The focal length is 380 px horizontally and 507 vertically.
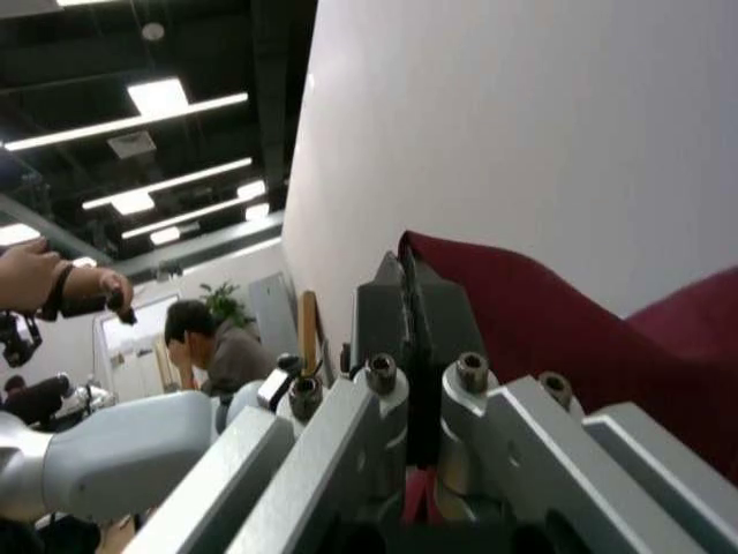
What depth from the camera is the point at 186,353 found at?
1850 millimetres

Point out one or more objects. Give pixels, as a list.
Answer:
- red fabric (542, 323)
